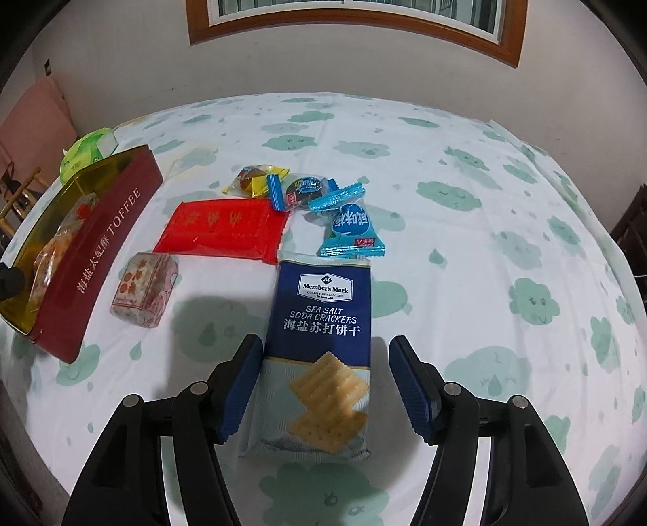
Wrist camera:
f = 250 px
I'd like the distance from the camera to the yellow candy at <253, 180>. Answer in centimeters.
Roughly 18.9cm.
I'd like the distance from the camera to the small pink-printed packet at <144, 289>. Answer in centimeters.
Roughly 12.6cm.
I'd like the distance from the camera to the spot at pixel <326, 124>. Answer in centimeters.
Roughly 30.8cm.
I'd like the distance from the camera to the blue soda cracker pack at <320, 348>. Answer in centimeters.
Roughly 11.8cm.
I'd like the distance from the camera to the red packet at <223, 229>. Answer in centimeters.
Roughly 16.9cm.
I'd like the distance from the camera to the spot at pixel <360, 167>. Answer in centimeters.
Roughly 23.8cm.
